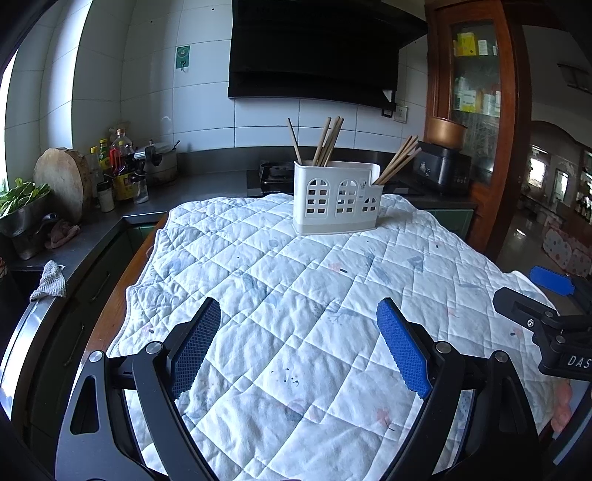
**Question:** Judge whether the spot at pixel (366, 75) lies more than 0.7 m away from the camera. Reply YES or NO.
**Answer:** YES

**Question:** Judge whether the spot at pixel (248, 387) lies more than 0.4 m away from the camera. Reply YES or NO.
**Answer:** NO

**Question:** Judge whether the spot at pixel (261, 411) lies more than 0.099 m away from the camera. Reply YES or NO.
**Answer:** YES

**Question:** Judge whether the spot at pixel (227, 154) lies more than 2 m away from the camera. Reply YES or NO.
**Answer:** NO

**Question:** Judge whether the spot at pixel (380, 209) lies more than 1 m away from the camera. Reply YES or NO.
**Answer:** NO

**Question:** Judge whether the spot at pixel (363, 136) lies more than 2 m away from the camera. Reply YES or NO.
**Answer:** NO

